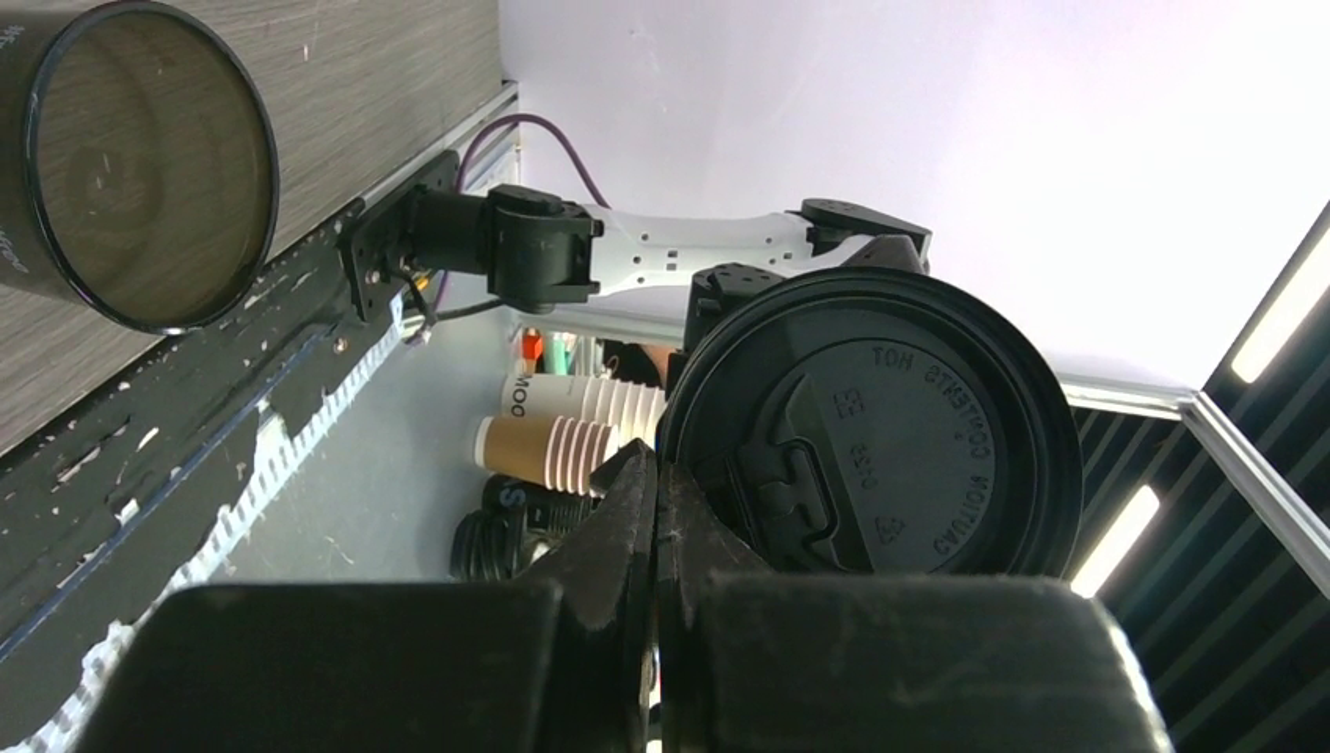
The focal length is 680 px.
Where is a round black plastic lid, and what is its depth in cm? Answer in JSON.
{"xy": [871, 432], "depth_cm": 15.5}
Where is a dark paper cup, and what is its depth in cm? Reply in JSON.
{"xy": [135, 129], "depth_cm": 20.7}
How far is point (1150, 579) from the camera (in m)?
2.668
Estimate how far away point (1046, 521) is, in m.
0.153
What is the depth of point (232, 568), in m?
0.381
